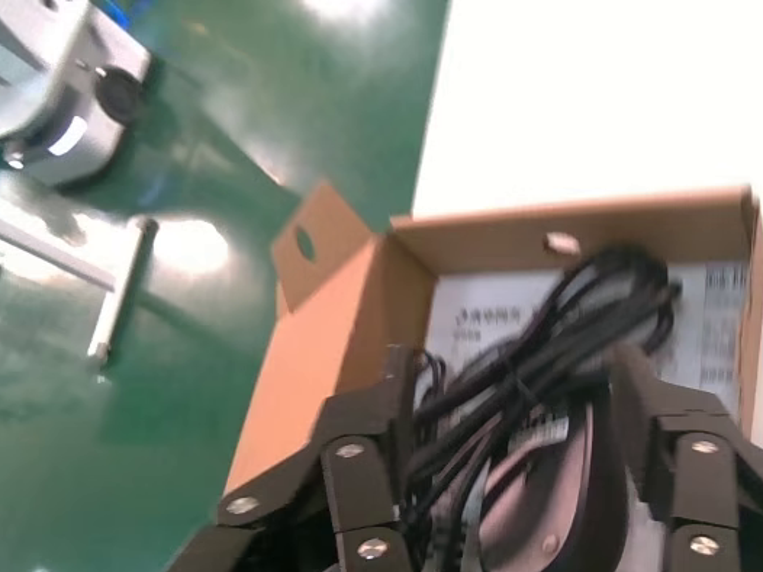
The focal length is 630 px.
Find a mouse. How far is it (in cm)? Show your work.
Pixel: (554, 508)
Edge pixels: (482, 512), (629, 505)
Apparent span = √((629 − 482)² + (512 − 505)²) = 147 px
Actual span ≈ 6.0 cm
Distance from the camera = focal length × actual span / apparent span = 630 × 6.0 / 147 = 25.7 cm
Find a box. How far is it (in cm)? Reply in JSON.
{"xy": [357, 276], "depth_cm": 33.5}
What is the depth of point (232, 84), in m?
2.091
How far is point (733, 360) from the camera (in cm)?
26.2
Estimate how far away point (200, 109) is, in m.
2.116
